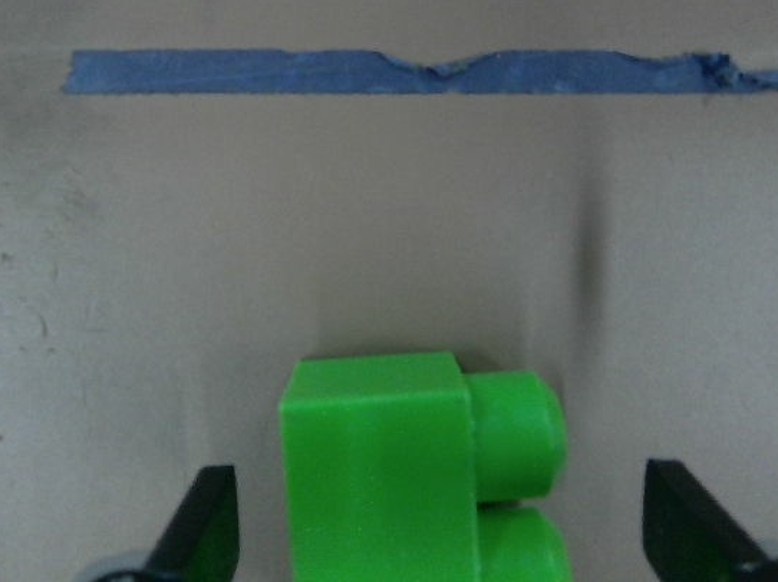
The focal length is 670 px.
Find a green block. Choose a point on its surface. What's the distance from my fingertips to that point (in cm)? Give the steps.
Where the fingertips would meet: at (436, 478), depth ~ 16.0 cm
Green block: at (402, 442), depth ~ 13.0 cm
Ahead = object depth - fingertip depth = 13.0 - 16.0 = -3.0 cm
Right of the fingertips ~ -0.9 cm
Down from the fingertips ~ -1.8 cm
Straight-line distance = sqrt(ahead**2 + right**2 + down**2) = sqrt((-3.0)**2 + (-0.9)**2 + (-1.8)**2) = 3.6 cm
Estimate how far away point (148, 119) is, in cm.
15.7
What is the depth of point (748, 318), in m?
0.16
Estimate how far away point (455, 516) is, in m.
0.13
